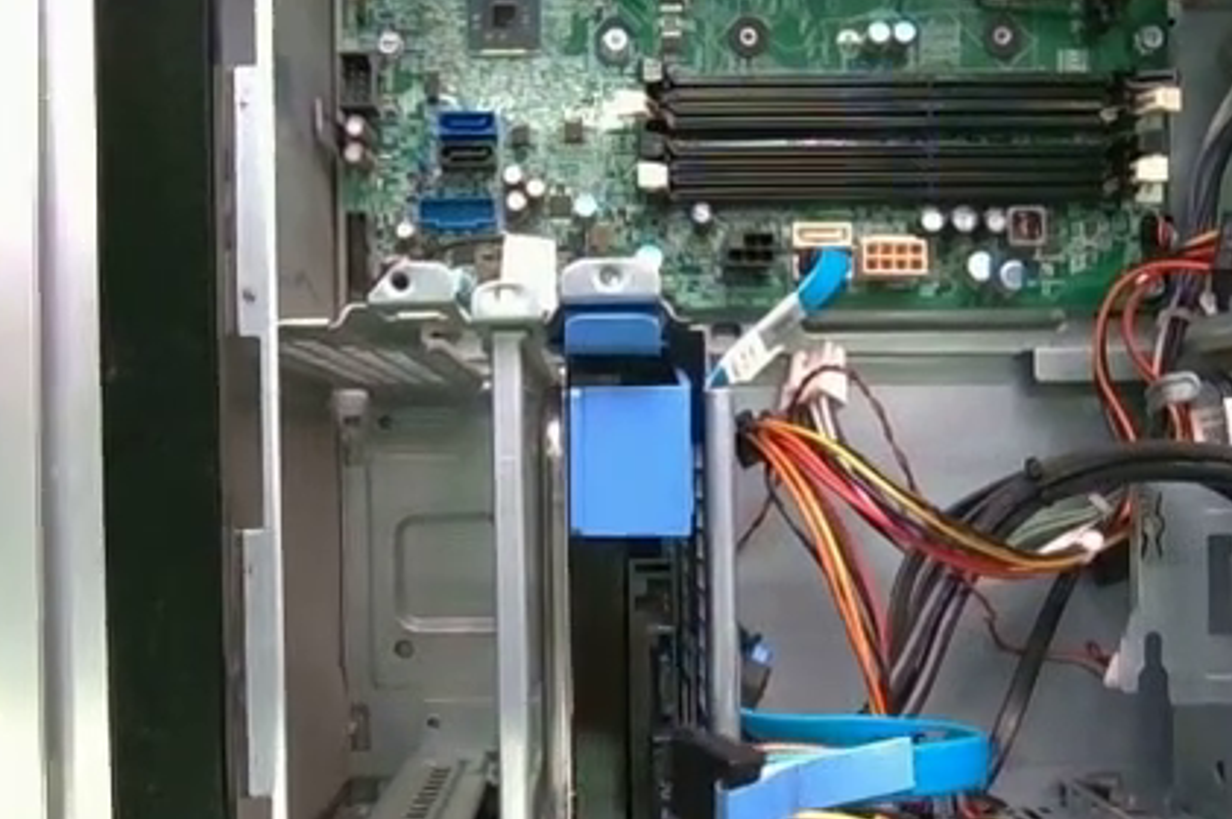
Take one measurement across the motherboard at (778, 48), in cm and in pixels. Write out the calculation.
Actual size: about 24.8 cm
Edges: (343, 48), (1166, 48)
Apparent size = 1166 - 343 = 823 px
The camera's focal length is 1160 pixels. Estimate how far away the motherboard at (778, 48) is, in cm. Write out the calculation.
Distance from the camera = focal length * actual size / apparent size = 1160 * 24.8 / 823 = 35.0 cm
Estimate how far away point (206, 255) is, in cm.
18.8
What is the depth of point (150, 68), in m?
0.187
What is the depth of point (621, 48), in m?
0.345
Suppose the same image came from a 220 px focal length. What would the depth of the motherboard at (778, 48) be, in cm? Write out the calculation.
Distance from the camera = focal length * actual size / apparent size = 220 * 24.8 / 823 = 6.6 cm
